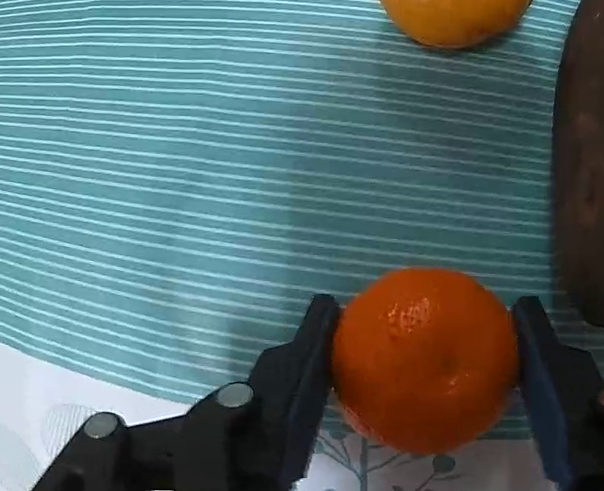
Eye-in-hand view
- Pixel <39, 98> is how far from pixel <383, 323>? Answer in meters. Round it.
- 0.15 meters
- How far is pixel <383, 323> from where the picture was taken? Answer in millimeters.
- 96 millimeters
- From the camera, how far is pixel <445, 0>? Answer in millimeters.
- 104 millimeters
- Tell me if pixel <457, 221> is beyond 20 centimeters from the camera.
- no
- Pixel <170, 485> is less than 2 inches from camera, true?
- no
